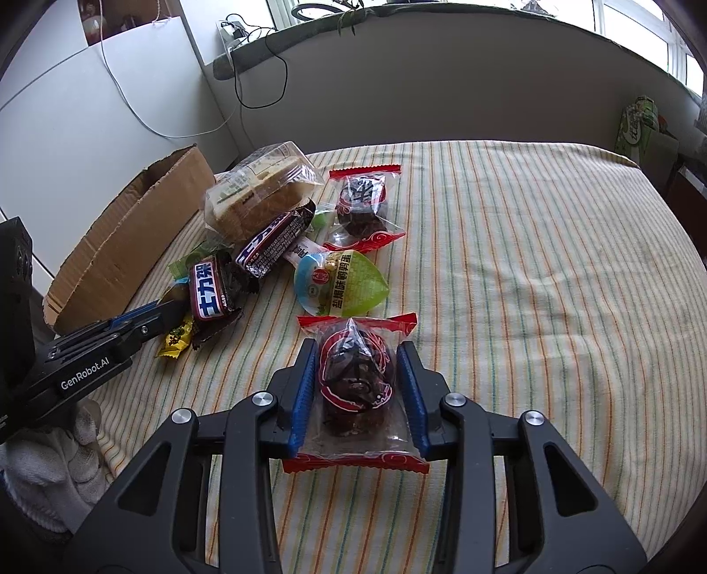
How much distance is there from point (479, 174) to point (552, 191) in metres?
0.07

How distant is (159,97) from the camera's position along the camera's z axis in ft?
1.31

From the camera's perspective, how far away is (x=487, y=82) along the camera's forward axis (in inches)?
17.22

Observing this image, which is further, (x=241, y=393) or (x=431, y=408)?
(x=241, y=393)

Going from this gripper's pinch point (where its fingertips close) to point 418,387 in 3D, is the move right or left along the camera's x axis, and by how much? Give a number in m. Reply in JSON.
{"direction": "right", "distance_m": 0.020}

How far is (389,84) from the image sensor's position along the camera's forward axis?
50.2cm

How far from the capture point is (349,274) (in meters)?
0.14

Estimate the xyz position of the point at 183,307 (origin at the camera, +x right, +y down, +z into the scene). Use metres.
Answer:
(-0.123, 0.020, 0.167)

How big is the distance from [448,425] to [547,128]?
0.73 meters

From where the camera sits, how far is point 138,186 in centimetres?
30.5

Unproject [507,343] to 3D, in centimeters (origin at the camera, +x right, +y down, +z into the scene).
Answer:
(7.6, 3.2, 11.8)

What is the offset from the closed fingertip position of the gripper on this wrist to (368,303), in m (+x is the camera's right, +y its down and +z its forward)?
(0.006, -0.023, 0.015)

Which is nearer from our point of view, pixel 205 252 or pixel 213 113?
pixel 205 252

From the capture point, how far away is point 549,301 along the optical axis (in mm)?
123

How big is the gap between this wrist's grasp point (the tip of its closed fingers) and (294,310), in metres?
0.05

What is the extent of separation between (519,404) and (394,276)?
100 mm

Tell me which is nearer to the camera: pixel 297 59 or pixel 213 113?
pixel 297 59

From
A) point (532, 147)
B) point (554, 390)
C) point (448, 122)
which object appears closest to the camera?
point (554, 390)

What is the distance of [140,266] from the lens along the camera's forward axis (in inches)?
8.21

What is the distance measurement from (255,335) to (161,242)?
0.576 feet

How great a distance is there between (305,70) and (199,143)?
32.7 centimetres

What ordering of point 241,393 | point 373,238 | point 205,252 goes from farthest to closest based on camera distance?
point 205,252, point 373,238, point 241,393

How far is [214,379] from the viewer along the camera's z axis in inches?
5.44

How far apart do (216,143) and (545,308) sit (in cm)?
80.3

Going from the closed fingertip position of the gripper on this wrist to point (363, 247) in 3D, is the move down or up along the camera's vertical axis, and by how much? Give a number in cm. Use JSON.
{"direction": "up", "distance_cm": 5.5}

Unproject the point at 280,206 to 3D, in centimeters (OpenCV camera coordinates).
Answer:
(-5.3, -5.2, 18.6)

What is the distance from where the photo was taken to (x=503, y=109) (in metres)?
0.48
